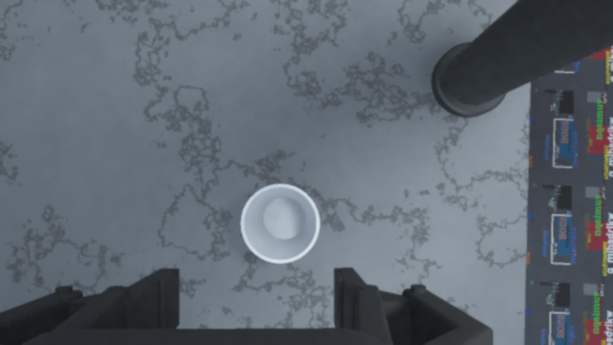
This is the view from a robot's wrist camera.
> Which way to pixel (116,180) from the tool tip, left or right?
left
> Estimate the left/right move needed to align the gripper with pixel (200,63). Give it in millimeters. Roughly is fine.
110 to the left
> Left or right of the claw is pixel (108,257)?
left
> Report the distance the cup at (280,223) lies ahead of the fingertips along the gripper's heading. Give it in millimeters. Roughly is fine. Leave out the unit.
334
